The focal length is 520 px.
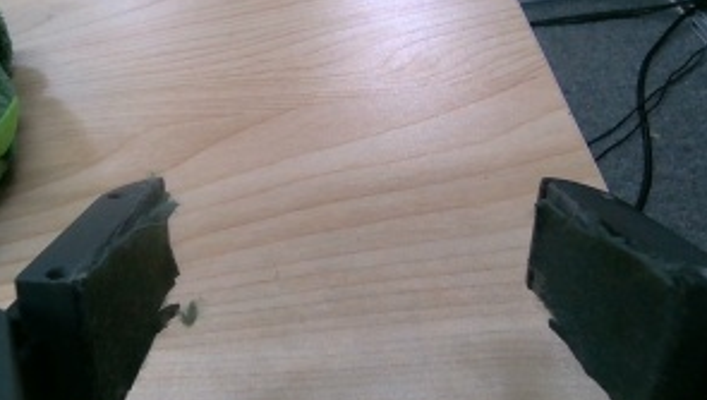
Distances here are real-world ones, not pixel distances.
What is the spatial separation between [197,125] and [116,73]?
0.057m

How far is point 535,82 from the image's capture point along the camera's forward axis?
0.178 m

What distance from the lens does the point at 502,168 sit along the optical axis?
0.517 feet

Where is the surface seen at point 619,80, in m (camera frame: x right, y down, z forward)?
(0.525, -0.239, 1.071)

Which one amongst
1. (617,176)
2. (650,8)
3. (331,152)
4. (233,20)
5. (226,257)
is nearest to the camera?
(226,257)

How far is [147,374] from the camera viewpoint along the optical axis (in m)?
0.130

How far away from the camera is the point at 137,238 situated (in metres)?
0.079

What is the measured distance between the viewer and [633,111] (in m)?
1.019

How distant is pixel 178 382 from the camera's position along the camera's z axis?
0.421ft

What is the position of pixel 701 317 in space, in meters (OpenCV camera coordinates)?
(0.043, 0.014, 0.068)

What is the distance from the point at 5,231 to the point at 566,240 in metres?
0.168

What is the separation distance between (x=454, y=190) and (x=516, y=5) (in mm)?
94

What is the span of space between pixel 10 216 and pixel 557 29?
1.230m

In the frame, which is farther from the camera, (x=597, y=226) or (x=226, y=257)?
(x=226, y=257)

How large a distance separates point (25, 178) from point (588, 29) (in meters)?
1.235

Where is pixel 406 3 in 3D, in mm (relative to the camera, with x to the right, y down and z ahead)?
(21, -81, 214)

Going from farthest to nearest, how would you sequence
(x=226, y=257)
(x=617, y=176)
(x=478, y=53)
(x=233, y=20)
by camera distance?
(x=617, y=176) > (x=233, y=20) > (x=478, y=53) > (x=226, y=257)

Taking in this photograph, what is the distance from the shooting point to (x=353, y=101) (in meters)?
0.182

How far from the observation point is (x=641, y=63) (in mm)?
1095

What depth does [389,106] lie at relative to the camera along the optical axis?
0.586 feet

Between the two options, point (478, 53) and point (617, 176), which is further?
point (617, 176)

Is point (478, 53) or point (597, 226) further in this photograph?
point (478, 53)

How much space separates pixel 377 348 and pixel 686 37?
1.259 m
